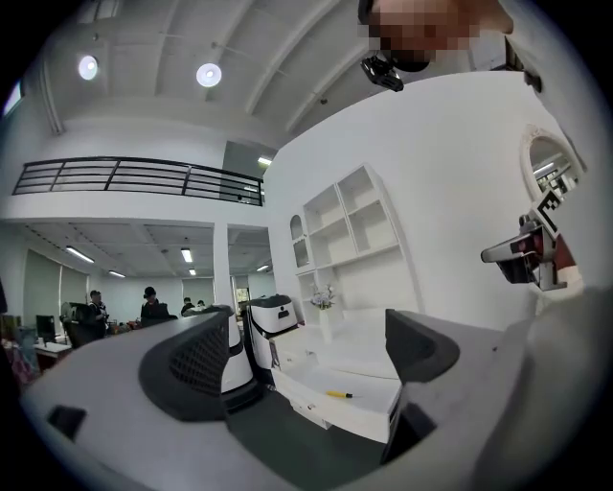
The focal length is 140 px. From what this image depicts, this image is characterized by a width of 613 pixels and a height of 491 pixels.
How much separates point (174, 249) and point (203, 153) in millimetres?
2399

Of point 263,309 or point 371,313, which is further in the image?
point 263,309

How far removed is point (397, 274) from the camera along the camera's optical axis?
38.54 inches

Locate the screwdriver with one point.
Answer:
[338,394]

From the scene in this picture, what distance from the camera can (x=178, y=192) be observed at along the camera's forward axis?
193.3 centimetres

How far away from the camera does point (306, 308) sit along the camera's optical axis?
1325 mm

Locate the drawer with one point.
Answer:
(329, 415)

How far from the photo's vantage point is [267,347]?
1.368 m

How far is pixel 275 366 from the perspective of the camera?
1.139 m

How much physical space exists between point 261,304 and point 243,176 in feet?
8.737

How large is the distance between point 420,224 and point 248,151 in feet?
14.684

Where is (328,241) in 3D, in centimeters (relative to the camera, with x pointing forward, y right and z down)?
(144.6, 19.3, -2.6)

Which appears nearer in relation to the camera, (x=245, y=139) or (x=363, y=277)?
(x=363, y=277)

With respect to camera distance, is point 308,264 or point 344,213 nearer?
point 344,213

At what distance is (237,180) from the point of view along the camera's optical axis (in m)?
2.877

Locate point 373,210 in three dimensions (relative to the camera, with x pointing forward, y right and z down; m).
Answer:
(1.026, 0.485, -0.252)

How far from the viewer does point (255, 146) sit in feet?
11.166

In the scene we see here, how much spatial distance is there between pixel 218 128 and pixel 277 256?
11.443ft

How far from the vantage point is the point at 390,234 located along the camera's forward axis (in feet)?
3.339
